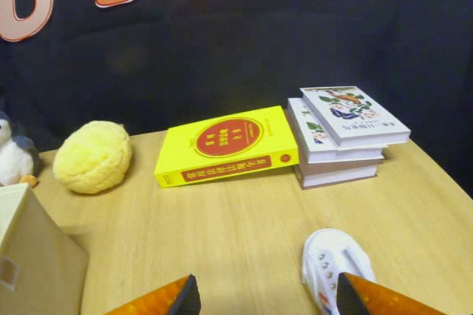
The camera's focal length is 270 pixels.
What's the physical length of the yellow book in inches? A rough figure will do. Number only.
10
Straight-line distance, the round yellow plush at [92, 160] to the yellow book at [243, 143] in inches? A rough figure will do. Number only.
11
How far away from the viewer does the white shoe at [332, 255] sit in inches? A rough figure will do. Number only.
12
